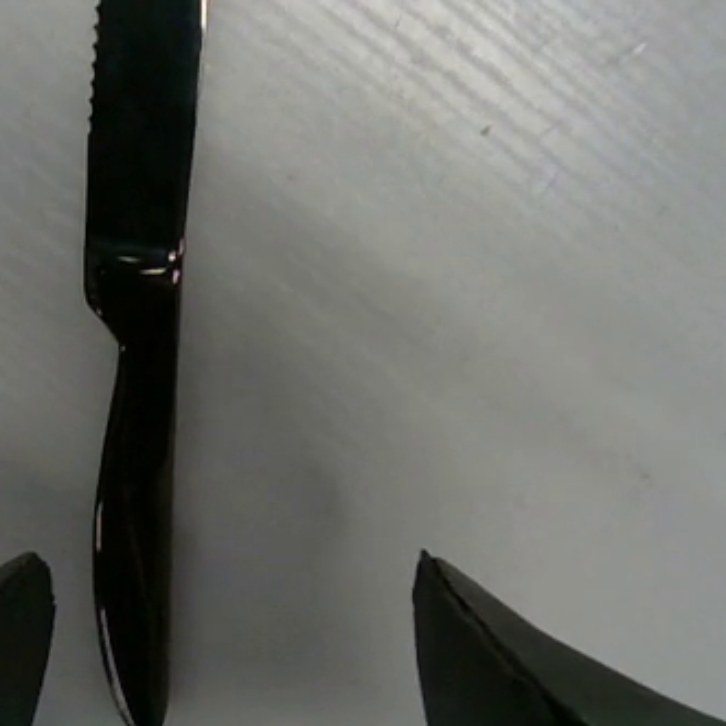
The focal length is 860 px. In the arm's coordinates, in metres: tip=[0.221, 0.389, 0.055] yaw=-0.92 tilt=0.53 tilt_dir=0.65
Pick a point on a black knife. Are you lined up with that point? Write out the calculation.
Black knife: pixel (152, 7)
Where the gripper would land: (239, 490)
Error right in the image ≈ -0.014 m
Error up in the image ≈ 0.092 m
Image right, in the arm's axes = (cos(yaw), sin(yaw)) = (cos(-0.92), sin(-0.92)) = (0.606, -0.796)
Image up, in the arm's axes = (-sin(yaw), cos(yaw)) = (0.796, 0.606)
Move = error right * image right + error up * image up = -0.014 * (0.606, -0.796) + 0.092 * (0.796, 0.606) = (0.065, 0.067) m
New position = tip + move = (0.221, 0.389) + (0.065, 0.067) = (0.286, 0.456) m
Distance to move = sqrt(0.065^2 + 0.067^2) = 0.093 m
Lined up (within 0.02 m)? 0.093 >= 0.02, so no
